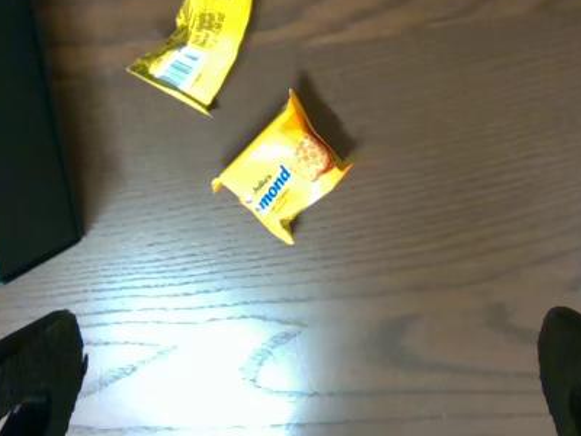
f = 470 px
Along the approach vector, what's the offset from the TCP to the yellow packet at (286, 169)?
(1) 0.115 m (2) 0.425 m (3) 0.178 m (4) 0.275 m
(3)
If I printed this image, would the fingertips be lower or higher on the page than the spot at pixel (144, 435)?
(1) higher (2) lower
(1)
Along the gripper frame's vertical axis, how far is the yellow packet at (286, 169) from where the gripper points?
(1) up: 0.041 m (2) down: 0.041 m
(2)
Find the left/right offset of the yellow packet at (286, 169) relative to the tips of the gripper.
left: 0.011 m
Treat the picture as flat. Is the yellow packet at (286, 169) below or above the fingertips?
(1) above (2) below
(1)
